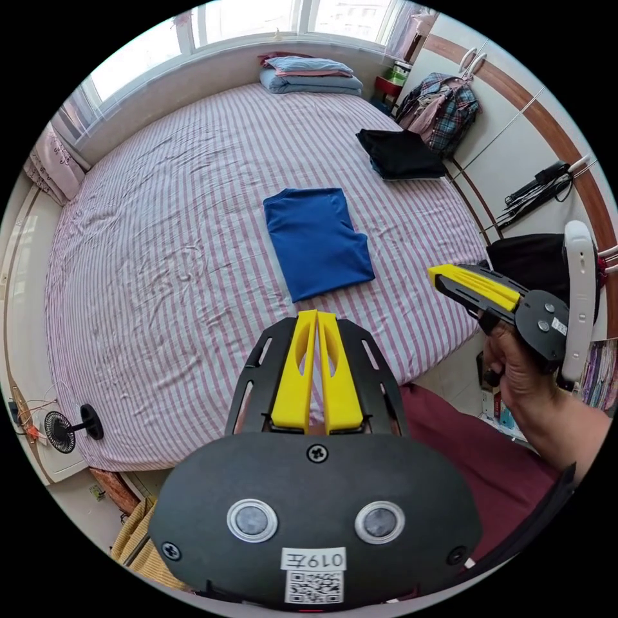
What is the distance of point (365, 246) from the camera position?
1.694 ft

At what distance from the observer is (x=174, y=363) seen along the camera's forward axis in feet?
1.577

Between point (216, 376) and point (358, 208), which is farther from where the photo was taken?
point (358, 208)

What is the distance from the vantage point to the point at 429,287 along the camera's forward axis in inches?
22.32

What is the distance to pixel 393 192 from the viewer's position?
0.601 metres

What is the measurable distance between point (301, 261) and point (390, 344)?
0.377 meters

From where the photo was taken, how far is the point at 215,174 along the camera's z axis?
0.543m

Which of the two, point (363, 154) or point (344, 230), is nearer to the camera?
point (344, 230)

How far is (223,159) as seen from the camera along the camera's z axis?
0.552m

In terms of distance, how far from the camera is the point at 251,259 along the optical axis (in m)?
0.526

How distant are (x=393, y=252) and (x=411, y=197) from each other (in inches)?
12.11

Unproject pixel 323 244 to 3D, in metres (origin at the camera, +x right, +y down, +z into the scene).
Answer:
(0.039, -0.207, 0.529)

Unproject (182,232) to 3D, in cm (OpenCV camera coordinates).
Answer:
(-46.7, -29.2, 52.4)

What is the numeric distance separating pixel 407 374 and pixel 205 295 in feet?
2.295

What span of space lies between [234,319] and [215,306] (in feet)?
0.237

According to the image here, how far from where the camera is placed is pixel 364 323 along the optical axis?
537mm

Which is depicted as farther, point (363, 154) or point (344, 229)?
point (363, 154)

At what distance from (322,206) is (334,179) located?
0.178 metres

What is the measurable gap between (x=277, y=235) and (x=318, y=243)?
132mm

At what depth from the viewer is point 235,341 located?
506 mm

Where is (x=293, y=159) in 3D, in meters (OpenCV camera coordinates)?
(-0.068, -0.622, 0.578)
